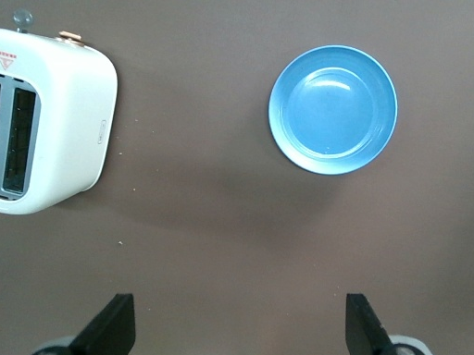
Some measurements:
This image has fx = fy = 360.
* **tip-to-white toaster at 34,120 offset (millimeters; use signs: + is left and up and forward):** 260, 93, 263
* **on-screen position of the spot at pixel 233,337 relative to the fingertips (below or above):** below
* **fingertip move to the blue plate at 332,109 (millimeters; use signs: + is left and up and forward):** -118, 115, 417
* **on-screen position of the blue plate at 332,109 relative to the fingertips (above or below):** above
